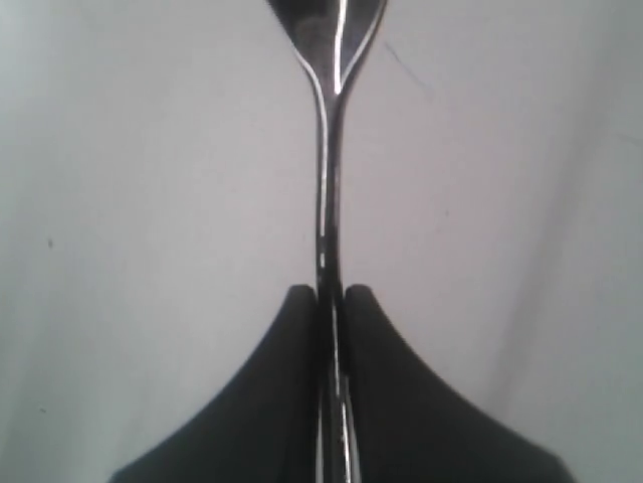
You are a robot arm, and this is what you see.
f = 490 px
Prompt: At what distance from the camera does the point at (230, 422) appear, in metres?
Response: Estimated at 0.075 metres.

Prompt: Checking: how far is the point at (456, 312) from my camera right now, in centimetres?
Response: Roughly 22.5 centimetres from the viewpoint.

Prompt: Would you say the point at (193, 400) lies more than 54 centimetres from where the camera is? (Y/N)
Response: N

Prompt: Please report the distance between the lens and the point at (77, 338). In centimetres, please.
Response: Its depth is about 26.9 centimetres.

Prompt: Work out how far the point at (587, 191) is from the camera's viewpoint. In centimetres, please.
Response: That's 21.5 centimetres.

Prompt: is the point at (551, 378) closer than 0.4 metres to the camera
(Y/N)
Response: Y

